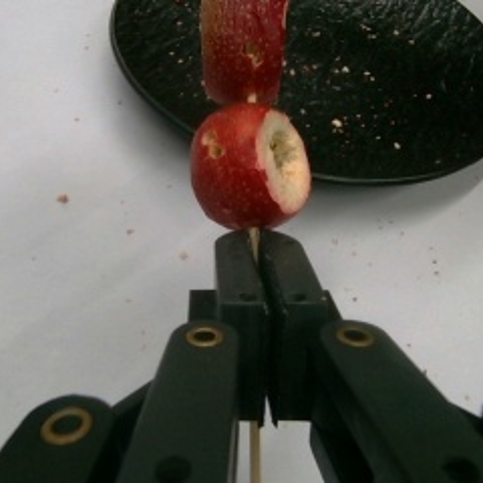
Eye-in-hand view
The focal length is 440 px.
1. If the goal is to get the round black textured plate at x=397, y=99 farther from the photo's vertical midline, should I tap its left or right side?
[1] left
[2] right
[1] left
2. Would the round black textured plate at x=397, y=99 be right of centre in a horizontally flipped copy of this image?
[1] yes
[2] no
[2] no
